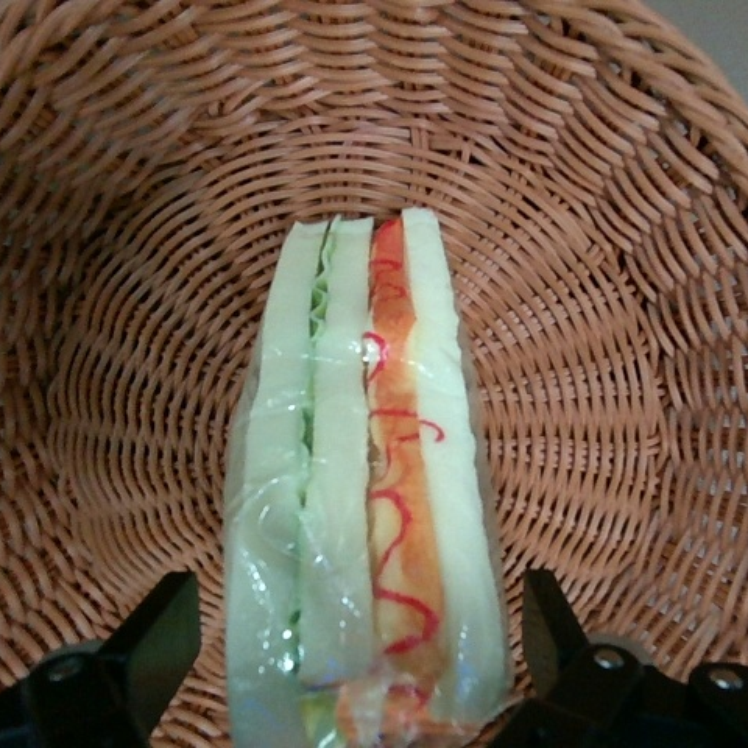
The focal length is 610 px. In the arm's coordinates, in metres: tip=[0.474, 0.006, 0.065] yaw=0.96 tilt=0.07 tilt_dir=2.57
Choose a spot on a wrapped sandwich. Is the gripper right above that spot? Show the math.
Wrapped sandwich: at (368, 515)
Where the gripper would land: (397, 575)
Error right in the picture: about -0.002 m
Error up in the picture: about 0.030 m
Picture right, in the arm's axes = (cos(yaw), sin(yaw)) = (cos(0.96), sin(0.96)) = (0.574, 0.819)
Picture up, in the arm's axes = (-sin(yaw), cos(yaw)) = (-0.819, 0.574)
Move = error right * picture right + error up * picture up = -0.002 * (0.574, 0.819) + 0.030 * (-0.819, 0.574) = (-0.026, 0.016) m
Target = tip + move = (0.474, 0.006) + (-0.026, 0.016) = (0.448, 0.022) m
Length of the move = sqrt((-0.026)^2 + 0.016^2) = 0.031 m
Lined up (within 0.02 m)? 0.031 >= 0.02, so no
